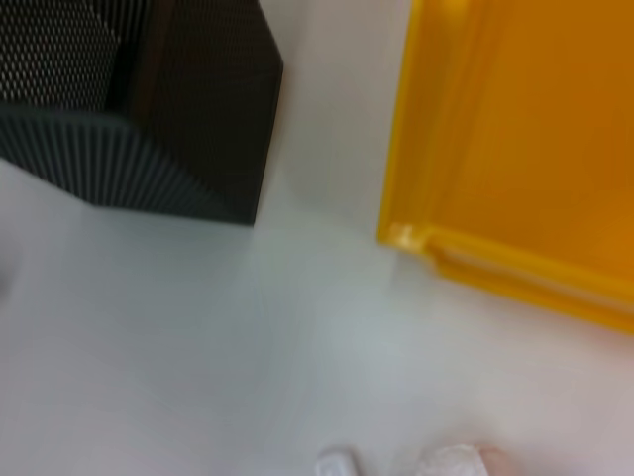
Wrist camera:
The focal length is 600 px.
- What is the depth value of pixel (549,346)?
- I'd estimate 8.6 inches.
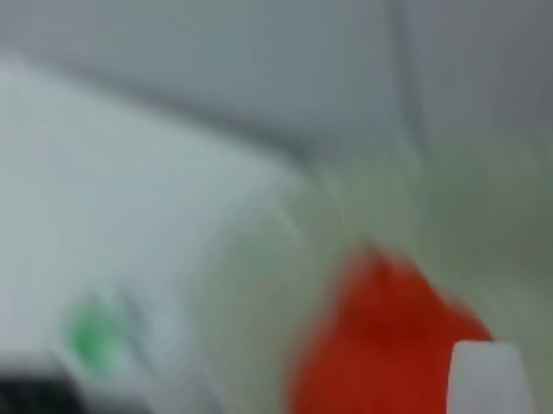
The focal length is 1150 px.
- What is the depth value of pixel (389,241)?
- I'd estimate 21.1 inches.
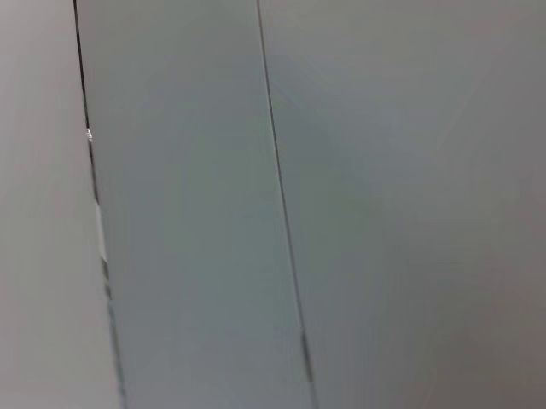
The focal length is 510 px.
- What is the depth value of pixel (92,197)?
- I'd estimate 32.9 inches.
